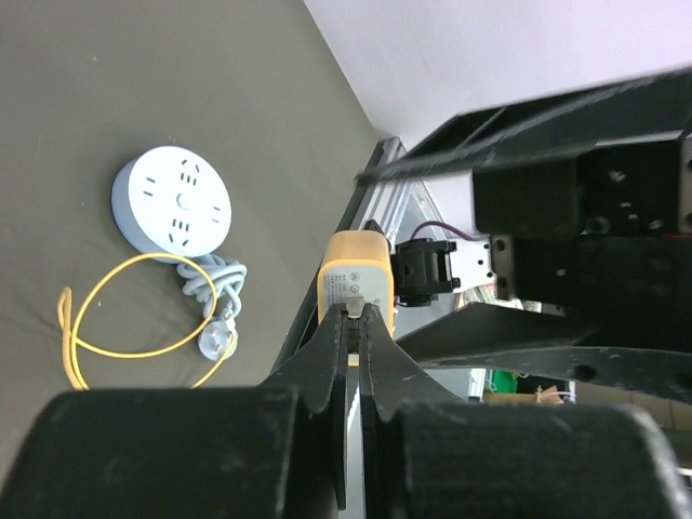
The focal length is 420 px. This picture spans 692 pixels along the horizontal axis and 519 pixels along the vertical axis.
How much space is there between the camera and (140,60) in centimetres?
38.5

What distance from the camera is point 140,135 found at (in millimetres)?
376

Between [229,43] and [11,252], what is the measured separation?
0.32m

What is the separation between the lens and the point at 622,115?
0.459ft

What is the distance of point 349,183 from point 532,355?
1.701ft

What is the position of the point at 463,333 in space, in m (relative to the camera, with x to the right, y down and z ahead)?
(0.049, 0.032, 0.184)

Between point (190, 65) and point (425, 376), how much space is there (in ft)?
1.48

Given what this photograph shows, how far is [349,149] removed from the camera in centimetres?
66.5

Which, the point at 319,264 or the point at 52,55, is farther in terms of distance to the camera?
the point at 319,264

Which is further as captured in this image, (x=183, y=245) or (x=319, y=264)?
(x=319, y=264)

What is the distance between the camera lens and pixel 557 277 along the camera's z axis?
7.81 inches

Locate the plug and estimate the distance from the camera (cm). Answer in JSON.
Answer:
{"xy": [355, 276], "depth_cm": 15.1}

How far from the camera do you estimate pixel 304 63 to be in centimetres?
59.2

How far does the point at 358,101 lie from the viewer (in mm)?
704

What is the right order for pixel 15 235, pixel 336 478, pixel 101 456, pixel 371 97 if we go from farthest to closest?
pixel 371 97
pixel 15 235
pixel 336 478
pixel 101 456

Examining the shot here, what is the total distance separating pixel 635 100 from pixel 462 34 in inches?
22.50

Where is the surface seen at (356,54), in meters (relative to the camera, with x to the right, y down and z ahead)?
(0.008, -0.343, 0.701)

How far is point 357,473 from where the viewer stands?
1.884 ft
